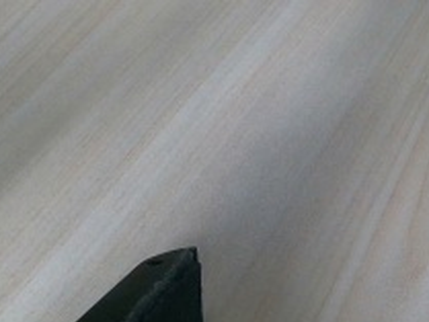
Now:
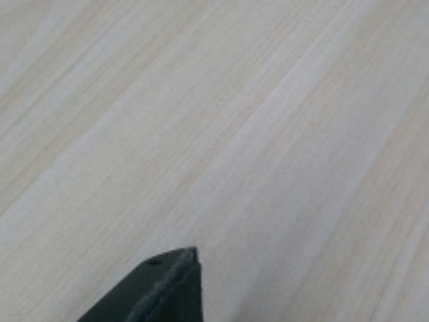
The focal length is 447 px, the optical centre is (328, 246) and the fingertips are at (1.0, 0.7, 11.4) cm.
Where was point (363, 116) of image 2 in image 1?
[321, 85]
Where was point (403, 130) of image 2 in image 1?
[364, 99]
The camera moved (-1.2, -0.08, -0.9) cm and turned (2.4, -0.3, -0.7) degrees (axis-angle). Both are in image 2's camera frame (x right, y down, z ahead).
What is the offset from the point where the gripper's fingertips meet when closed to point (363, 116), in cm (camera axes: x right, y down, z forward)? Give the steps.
Match in image 1: (321, 85)
Lens distortion: small
With the camera's turn undone = (321, 85) rotated by (-2.4, 0.3, 0.7) degrees = (325, 106)
Parallax in x = 325 - 363 = -38 px
Pixels from centre = 325 - 328 = -3 px
Depth = (focal length × move right - pixels from centre × move ahead) / parallax = (447 × (-1.2) - (-3) × (-0.9)) / (-38) = (-536.4 - 2.7) / (-38) = -539.1 / (-38) = 14.2 cm
Right of the camera = (x - centre x) × depth / focal length = (363 - 328) × 14.2 / 447 = 1.1 cm
Down from the camera = (y - centre y) × depth / focal length = (116 - 246) × 14.2 / 447 = -4.1 cm
Offset = (right, down, depth) - fingertips = (1.1, -4.1, 14.2) - (1.0, 0.7, 11.4) = (0.1, -4.8, 2.8) cm
Is that point where the fingertips would close? no
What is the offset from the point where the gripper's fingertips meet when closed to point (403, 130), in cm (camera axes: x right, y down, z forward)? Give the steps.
Match in image 1: (364, 99)
Lens distortion: small
With the camera's turn undone = (364, 99) rotated by (-2.4, 0.3, 0.7) degrees = (368, 120)
Parallax in x = 368 - 403 = -35 px
Pixels from centre = 368 - 328 = 40 px
Depth = (focal length × move right - pixels from centre × move ahead) / parallax = (447 × (-1.2) - 40 × (-0.9)) / (-35) = (-536.4 - (-36)) / (-35) = -500.4 / (-35) = 14.3 cm
Right of the camera = (x - centre x) × depth / focal length = (403 - 328) × 14.3 / 447 = 2.4 cm
Down from the camera = (y - centre y) × depth / focal length = (130 - 246) × 14.3 / 447 = -3.7 cm
Offset = (right, down, depth) - fingertips = (2.4, -3.7, 14.3) - (1.0, 0.7, 11.4) = (1.4, -4.4, 2.9) cm
Is that point where the fingertips would close? no
